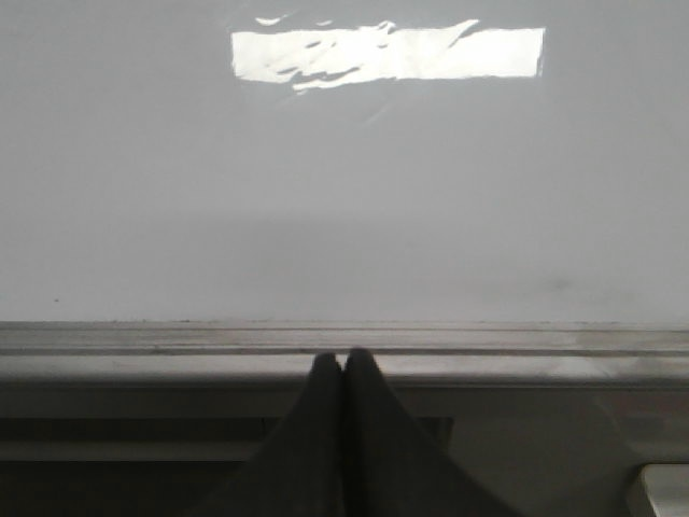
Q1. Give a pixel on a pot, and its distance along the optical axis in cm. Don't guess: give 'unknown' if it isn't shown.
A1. unknown

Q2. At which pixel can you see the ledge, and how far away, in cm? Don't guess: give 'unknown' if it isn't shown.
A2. (x=162, y=346), 17.3 centimetres

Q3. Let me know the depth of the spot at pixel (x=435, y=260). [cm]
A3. 19.1 centimetres

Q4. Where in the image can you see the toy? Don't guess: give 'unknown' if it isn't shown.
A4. unknown

